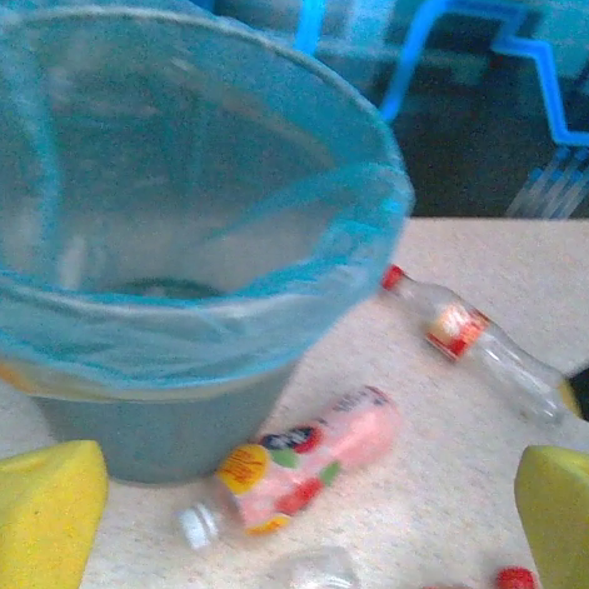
Q: If y counts upward from the bottom of the image, does max(y of the red cap at pixel (515, 573), y of the pink bottle at pixel (270, 478)) equal the y of the red cap at pixel (515, 573)?
A: No.
Q: In a horizontally flipped copy of this photo, is the red cap at pixel (515, 573) to the right or left of the pink bottle at pixel (270, 478)?
A: Left.
Q: From the camera's view, if the gripper moved a little leftward, would the space between it and the red cap at pixel (515, 573) get larger or smaller?
A: Larger.
